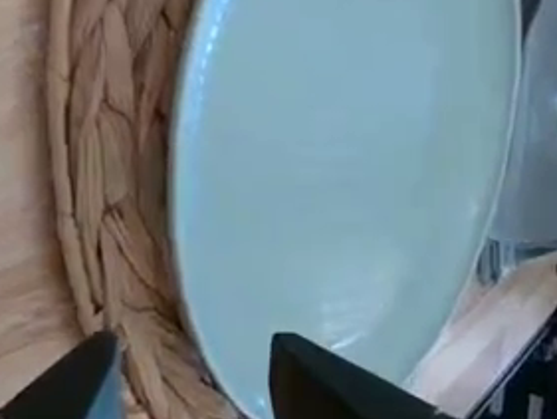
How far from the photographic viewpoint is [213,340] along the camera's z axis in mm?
237

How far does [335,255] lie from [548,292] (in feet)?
1.57

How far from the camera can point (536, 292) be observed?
677mm

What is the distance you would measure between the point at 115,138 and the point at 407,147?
191 mm

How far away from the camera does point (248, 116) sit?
0.806ft

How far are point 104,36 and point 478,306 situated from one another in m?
0.43

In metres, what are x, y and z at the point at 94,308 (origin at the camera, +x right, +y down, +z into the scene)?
(-0.061, 0.033, 0.205)

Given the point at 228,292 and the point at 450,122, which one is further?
the point at 450,122

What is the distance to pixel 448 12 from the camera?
0.36 metres

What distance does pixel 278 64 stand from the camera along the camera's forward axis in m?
0.26

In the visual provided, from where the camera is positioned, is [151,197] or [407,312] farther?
[407,312]

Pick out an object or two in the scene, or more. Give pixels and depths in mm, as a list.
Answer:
- plate [339, 149]: 302 mm

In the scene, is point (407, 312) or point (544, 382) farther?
point (544, 382)

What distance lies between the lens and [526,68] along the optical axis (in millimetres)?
518

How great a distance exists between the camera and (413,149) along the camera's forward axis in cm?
35.9

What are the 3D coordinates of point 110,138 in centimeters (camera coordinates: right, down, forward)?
(-5.3, -2.3, 19.7)

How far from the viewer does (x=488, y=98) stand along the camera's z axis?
397 mm

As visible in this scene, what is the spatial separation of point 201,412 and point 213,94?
4.97 inches
